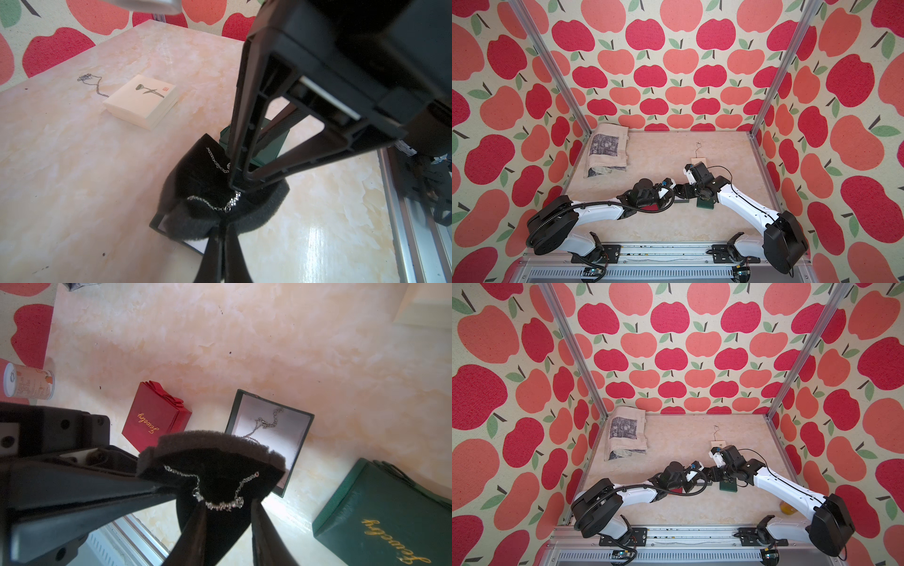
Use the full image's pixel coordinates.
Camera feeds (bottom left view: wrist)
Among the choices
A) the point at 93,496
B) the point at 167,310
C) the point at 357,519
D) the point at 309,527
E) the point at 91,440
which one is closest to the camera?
the point at 93,496

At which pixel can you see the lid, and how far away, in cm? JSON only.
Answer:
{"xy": [382, 511], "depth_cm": 13.3}

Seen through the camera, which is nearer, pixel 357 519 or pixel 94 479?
pixel 94 479

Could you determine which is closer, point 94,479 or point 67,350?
point 94,479

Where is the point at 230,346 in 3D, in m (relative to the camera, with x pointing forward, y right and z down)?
(0.214, 0.005, -0.092)

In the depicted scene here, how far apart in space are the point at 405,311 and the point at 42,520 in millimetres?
285

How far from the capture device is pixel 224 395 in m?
0.215

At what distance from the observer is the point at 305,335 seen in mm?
177

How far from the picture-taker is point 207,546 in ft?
0.269

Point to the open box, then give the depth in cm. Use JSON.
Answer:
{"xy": [302, 439], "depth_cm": 17.4}

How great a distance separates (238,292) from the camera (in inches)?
8.32

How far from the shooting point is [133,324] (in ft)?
0.963

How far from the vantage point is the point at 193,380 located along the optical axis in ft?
0.774

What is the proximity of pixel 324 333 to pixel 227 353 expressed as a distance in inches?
4.51

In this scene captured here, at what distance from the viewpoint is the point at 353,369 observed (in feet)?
0.522

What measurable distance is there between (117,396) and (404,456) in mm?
415

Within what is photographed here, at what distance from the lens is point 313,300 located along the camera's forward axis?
175 millimetres

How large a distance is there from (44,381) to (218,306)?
0.483 meters

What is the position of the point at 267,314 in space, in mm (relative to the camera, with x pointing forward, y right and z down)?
(195, 51, -121)
